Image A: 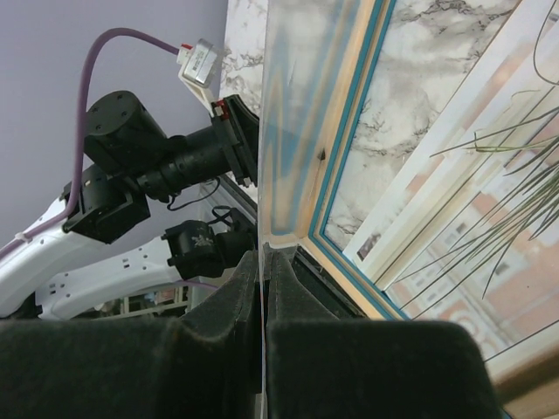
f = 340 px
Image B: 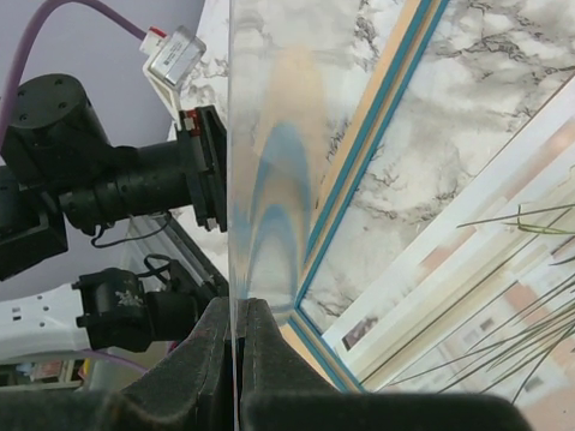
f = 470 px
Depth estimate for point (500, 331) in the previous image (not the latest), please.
Roughly 10.2in.
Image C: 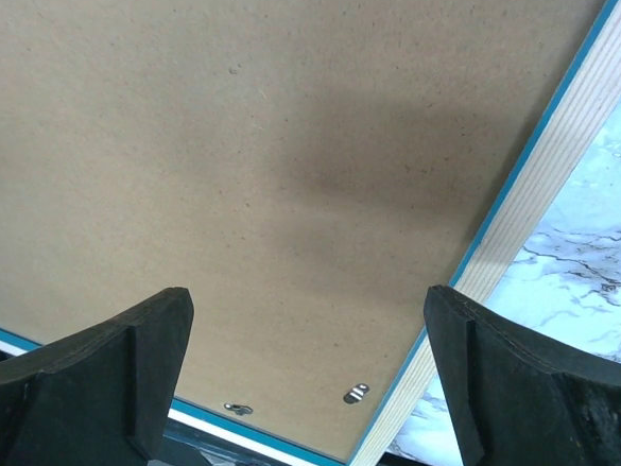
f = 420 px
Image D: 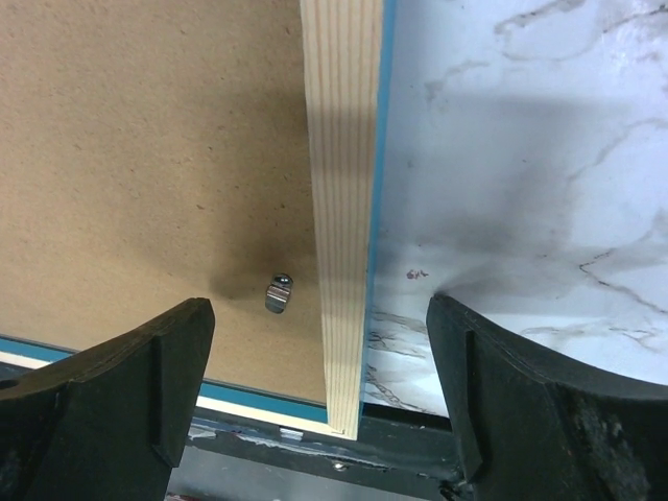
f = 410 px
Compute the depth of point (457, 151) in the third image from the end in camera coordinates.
Roughly 13.3in.
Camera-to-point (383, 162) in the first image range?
Roughly 13.8in.
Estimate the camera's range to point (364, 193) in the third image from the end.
Roughly 15.8in.
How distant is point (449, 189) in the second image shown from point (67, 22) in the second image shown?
Roughly 22.5in.
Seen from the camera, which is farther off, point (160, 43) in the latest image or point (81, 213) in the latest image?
Point (81, 213) in the latest image.
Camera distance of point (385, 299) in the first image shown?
Roughly 13.9in.
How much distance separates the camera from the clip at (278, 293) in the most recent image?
Roughly 6.0in.
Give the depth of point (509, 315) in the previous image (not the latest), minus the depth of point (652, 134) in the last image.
4.1in.
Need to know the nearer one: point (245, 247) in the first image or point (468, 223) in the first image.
Point (468, 223) in the first image.
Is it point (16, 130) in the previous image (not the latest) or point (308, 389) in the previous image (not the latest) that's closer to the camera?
Point (16, 130) in the previous image (not the latest).
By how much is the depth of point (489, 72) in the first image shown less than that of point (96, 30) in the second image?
16.4in.
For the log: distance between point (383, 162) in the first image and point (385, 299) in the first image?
Roughly 5.6in.
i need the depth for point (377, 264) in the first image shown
Roughly 14.3in.
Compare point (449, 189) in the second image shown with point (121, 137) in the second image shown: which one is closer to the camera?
Point (449, 189) in the second image shown.
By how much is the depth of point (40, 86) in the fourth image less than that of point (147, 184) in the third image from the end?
10.1in.
